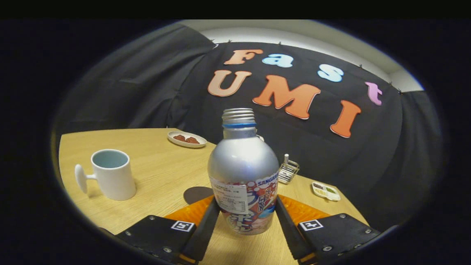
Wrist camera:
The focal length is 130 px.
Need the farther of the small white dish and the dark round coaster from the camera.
The small white dish
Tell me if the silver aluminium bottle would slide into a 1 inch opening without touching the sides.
Nope
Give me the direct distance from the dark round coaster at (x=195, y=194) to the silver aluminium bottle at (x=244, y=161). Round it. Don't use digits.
Nine inches
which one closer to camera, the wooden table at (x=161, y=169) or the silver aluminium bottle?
The silver aluminium bottle
